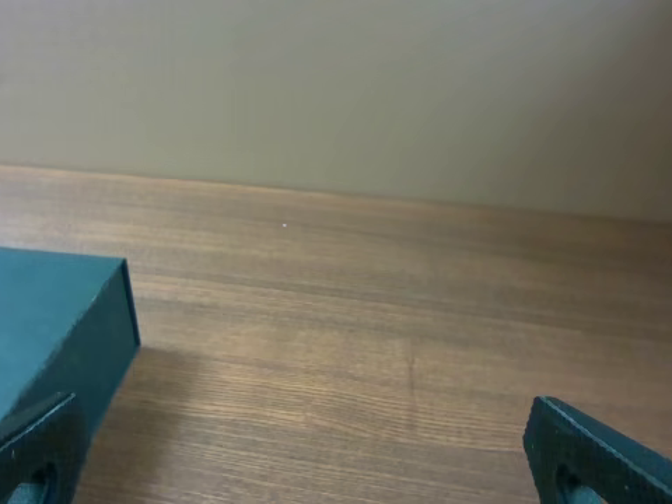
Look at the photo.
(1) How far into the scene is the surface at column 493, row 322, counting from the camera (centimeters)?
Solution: It's roughly 41.7 centimeters from the lens.
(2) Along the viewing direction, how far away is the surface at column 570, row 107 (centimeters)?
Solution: Close to 56.7 centimeters.
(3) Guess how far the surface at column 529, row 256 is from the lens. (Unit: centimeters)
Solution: The surface at column 529, row 256 sits about 52.4 centimeters away.
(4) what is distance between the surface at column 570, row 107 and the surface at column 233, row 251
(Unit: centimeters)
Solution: Close to 44.1 centimeters.
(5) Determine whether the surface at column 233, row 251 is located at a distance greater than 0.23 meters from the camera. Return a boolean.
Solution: true
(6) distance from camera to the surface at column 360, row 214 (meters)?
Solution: Around 0.575 meters.
